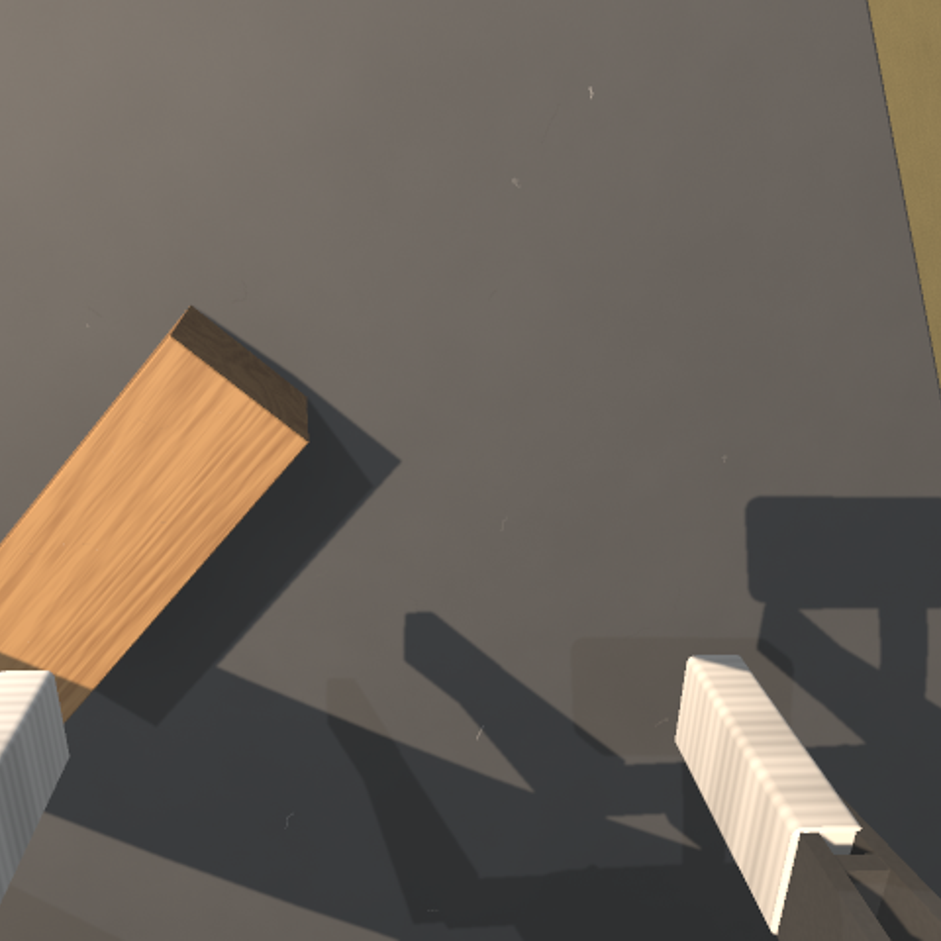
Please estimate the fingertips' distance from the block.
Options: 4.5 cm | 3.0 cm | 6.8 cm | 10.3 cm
10.3 cm
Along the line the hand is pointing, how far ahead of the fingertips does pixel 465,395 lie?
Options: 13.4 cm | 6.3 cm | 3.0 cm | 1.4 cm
13.4 cm
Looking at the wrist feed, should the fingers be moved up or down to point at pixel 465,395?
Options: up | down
up
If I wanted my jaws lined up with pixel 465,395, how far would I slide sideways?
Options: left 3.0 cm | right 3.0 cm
right 3.0 cm
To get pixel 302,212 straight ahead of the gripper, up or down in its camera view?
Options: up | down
up
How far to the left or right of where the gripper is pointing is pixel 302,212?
Left 1.9 cm.
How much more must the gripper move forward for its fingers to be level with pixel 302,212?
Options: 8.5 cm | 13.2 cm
13.2 cm
